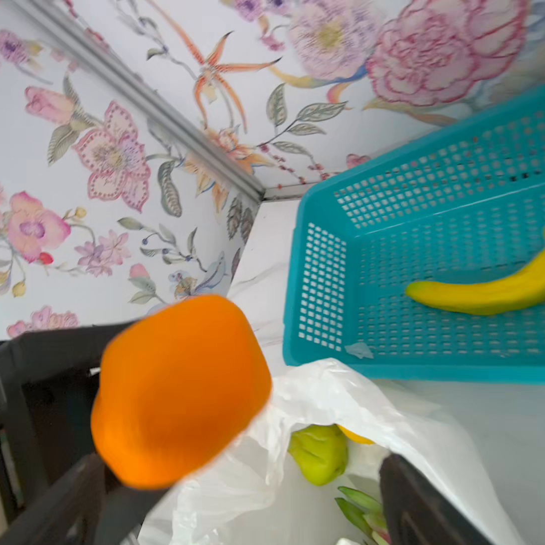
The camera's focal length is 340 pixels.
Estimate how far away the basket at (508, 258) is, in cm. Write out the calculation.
True size ≈ 25.9 cm
Edges: (505, 381), (512, 100)
Size in pixels = √((512 - 505)² + (381 - 100)²) = 281 px
Distance from the camera = focal length × true size / size in pixels = 340 × 25.9 / 281 = 31.3 cm
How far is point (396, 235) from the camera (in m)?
0.49
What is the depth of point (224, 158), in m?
0.73
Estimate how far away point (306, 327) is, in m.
0.45
